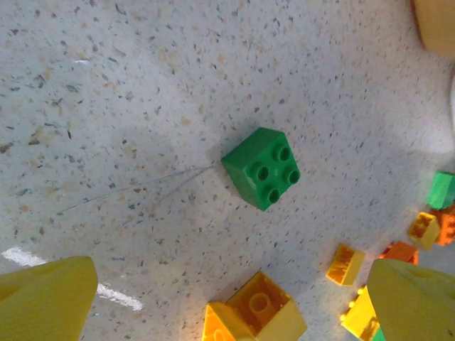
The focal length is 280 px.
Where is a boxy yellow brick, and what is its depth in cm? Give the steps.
Location: (346, 263)
Edges: (337, 283), (352, 248)
Size in pixels = √((352 − 337)² + (283 − 248)²) = 38 px
Real size ≈ 3.2 cm
Depth = focal length × real size / size in pixels = 280 × 3.2 / 38 = 23.6 cm
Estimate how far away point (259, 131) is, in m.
0.154
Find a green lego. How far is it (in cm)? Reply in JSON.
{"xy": [261, 167], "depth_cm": 13.5}
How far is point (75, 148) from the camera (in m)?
0.110
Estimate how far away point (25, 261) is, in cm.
11.1
